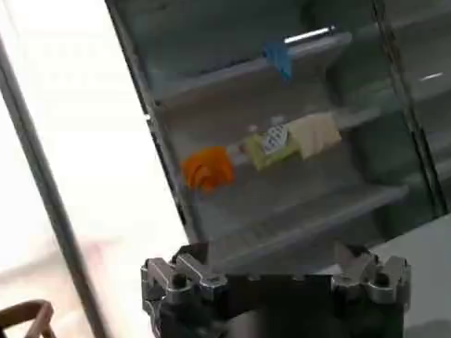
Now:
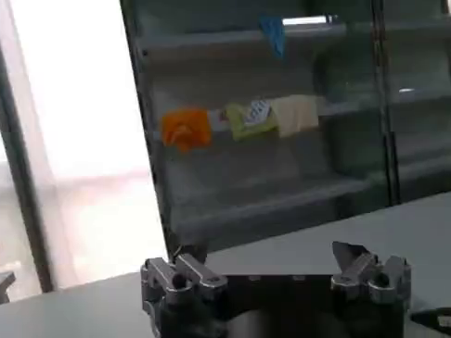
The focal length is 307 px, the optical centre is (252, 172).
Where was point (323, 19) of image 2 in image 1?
[325, 30]
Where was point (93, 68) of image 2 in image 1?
[114, 124]
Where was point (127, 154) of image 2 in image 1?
[158, 199]
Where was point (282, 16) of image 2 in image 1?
[283, 36]
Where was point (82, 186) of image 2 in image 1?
[120, 238]
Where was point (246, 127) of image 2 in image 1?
[267, 156]
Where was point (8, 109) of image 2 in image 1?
[46, 177]
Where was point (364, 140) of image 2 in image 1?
[392, 144]
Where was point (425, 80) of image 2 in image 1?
[446, 67]
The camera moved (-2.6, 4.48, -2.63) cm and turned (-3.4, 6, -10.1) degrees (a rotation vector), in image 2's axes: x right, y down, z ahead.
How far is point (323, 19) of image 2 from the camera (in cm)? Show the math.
Same point in image 1: (325, 30)
Lens distortion: small
With the camera's turn undone = (325, 30) rotated by (3.4, -6, 10.1) degrees = (319, 23)
Disparity in x = 319 − 323 = -4 px, too small to triangulate
Depth ≈ 152.5 cm
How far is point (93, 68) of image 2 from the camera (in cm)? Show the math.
Same point in image 1: (114, 124)
Lens distortion: small
With the camera's turn undone = (114, 124) rotated by (3.4, -6, 10.1) degrees = (84, 74)
Disparity in x = 84 − 93 = -9 px, too small to triangulate
Depth ≈ 158.3 cm
